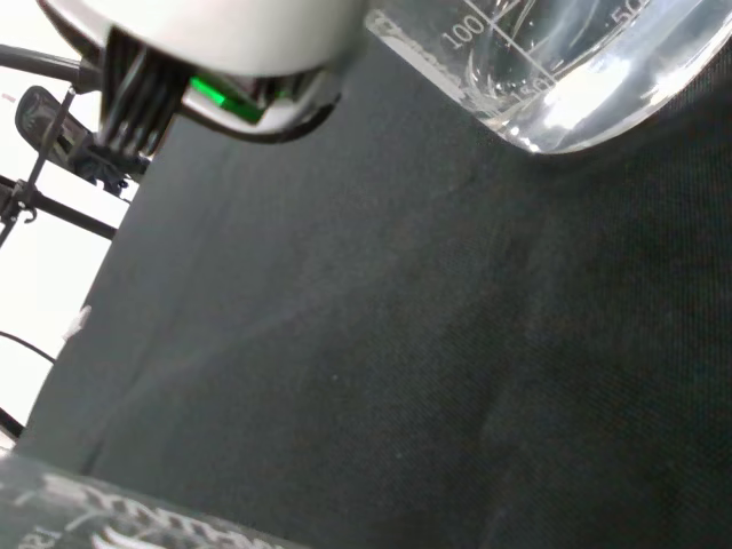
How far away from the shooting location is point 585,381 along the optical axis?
11.5 centimetres

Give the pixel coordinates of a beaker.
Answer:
(572,70)

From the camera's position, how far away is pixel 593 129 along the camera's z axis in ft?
0.449

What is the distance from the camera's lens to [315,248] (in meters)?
0.233

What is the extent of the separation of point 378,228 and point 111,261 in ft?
1.308

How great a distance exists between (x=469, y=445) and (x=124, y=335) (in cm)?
30.7

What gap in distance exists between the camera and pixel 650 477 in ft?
0.322

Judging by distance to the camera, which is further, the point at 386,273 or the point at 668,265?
the point at 386,273

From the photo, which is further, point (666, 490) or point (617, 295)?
point (617, 295)

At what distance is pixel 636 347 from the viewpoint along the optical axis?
0.362ft

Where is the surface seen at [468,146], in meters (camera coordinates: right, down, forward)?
(0.026, -0.034, 0.183)

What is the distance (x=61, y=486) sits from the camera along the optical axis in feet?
0.272

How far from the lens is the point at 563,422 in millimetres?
115

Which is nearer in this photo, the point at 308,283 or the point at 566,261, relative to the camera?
the point at 566,261

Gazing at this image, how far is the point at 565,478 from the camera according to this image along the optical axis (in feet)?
0.358

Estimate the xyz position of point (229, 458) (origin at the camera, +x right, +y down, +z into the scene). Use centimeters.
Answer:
(-4.2, 5.5, 21.0)

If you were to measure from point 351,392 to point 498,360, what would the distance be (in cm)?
4.9

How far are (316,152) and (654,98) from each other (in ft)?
0.547
